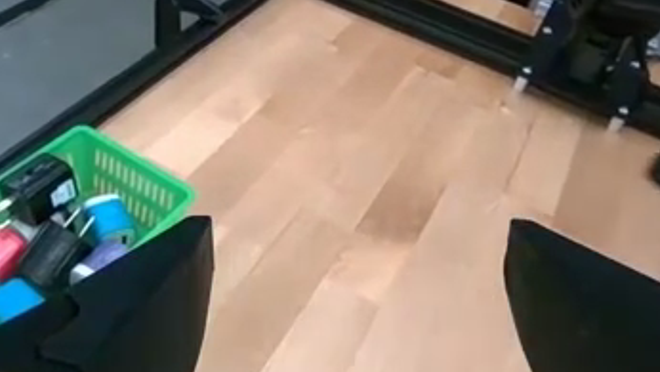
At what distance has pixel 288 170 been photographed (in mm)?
540

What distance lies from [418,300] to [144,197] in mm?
217

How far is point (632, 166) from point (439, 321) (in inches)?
11.93

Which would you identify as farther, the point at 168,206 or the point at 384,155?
the point at 384,155

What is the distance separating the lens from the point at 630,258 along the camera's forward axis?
0.544 metres

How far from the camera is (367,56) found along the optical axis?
68.3 cm

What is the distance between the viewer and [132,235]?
438 mm

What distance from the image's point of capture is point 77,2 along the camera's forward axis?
2.111 metres

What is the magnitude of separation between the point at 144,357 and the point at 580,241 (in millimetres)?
531

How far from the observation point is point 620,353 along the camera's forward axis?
77 millimetres

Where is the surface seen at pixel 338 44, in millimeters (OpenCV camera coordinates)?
(9, -160, 691)

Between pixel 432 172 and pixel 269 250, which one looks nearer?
pixel 269 250

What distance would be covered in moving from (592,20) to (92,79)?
1.576 m

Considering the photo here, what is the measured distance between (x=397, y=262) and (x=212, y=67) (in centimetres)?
27.8

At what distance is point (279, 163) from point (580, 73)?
14.13 inches

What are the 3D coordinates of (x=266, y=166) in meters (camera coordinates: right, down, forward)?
(-0.056, -0.017, 0.538)

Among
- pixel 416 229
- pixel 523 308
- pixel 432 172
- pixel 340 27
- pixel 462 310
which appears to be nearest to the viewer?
pixel 523 308

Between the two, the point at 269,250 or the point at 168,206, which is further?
the point at 269,250

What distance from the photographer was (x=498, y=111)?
658mm

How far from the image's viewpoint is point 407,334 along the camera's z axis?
45.1 cm

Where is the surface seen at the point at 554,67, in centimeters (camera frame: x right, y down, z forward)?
(24.9, -13.3, 69.2)

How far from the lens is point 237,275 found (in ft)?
1.499

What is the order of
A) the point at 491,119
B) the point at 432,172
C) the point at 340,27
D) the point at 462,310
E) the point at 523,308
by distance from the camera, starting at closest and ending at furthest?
the point at 523,308 → the point at 462,310 → the point at 432,172 → the point at 491,119 → the point at 340,27
